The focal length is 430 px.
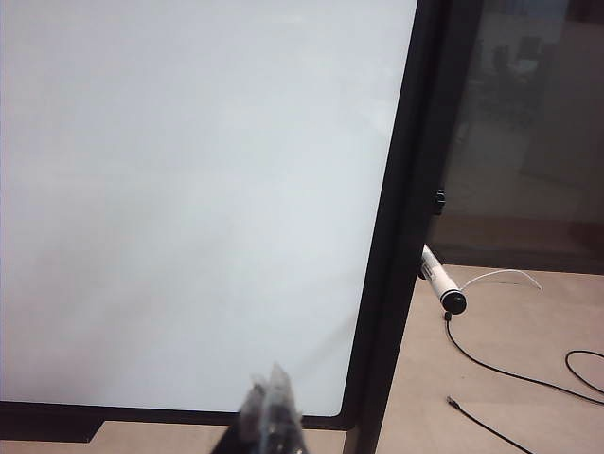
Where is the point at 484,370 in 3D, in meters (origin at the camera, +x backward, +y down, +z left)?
(-1.461, 0.485, -0.618)

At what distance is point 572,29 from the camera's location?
1653 mm

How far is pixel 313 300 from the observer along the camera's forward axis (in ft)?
1.132

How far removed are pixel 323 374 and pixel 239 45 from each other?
27.0cm

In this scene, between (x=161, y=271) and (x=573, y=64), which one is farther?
(x=573, y=64)

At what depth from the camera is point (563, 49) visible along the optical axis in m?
1.684

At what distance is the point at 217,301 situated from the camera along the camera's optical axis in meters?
0.342

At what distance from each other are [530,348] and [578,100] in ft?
3.380

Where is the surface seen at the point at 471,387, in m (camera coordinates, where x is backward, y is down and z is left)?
(-1.382, 0.513, -0.545)

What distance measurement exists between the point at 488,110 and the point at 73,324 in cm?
181.6

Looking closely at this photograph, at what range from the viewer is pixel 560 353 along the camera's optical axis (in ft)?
5.204

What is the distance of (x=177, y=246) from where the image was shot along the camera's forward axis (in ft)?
1.059

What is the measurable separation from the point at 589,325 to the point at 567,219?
1.660 feet

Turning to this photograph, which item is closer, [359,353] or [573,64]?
[359,353]

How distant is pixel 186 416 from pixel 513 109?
1.831 m

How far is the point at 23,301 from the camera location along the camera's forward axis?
34.1 centimetres

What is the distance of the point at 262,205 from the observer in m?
0.311

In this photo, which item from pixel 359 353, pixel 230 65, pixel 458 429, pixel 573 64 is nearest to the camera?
pixel 230 65

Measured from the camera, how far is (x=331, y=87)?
11.02 inches

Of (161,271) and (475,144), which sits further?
(475,144)

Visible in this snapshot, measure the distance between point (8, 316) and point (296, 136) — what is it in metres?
0.271

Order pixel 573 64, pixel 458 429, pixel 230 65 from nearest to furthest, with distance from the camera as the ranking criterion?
1. pixel 230 65
2. pixel 458 429
3. pixel 573 64

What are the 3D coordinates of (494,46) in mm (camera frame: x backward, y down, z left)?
(-1677, -702, -751)
